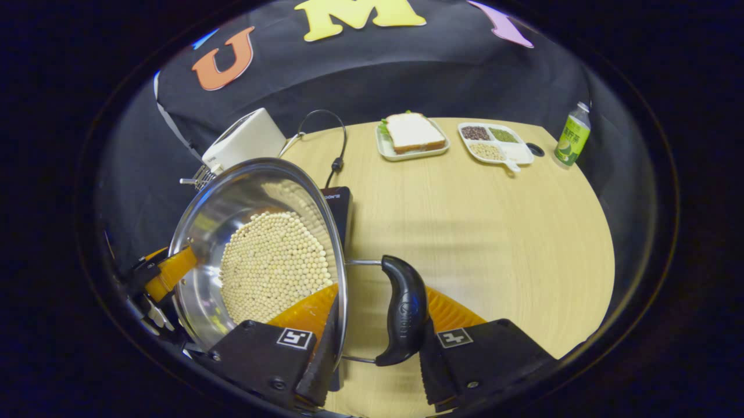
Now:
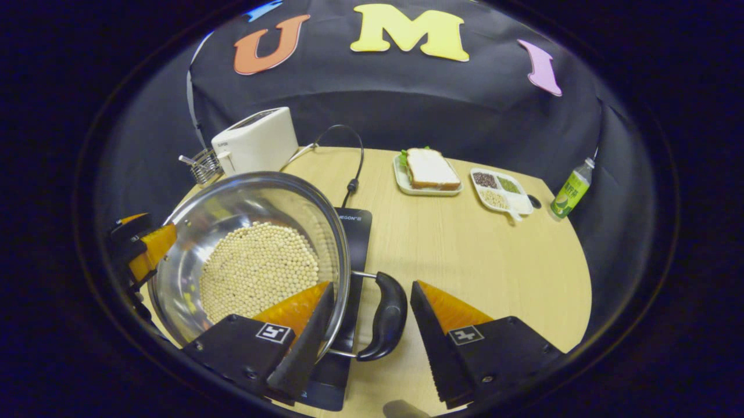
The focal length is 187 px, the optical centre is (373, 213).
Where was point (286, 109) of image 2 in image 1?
[262, 110]
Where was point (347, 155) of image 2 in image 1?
[332, 136]
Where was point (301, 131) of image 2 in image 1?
[285, 125]
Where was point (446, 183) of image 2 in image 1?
[429, 142]
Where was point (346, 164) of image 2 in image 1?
[332, 145]
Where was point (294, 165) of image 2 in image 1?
[285, 157]
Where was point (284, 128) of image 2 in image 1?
[266, 127]
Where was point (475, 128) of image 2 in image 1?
[456, 83]
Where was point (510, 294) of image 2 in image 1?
[515, 255]
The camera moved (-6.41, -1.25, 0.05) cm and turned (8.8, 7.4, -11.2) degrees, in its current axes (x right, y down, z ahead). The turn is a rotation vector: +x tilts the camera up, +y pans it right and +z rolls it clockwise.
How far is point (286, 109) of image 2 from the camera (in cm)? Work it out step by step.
Same point in image 1: (262, 110)
Lens distortion: too large to triangulate
Estimated depth ≈ 39.7 cm
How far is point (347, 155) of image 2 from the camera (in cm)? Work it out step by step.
Same point in image 1: (332, 136)
Lens distortion: too large to triangulate
Estimated depth ≈ 50.3 cm
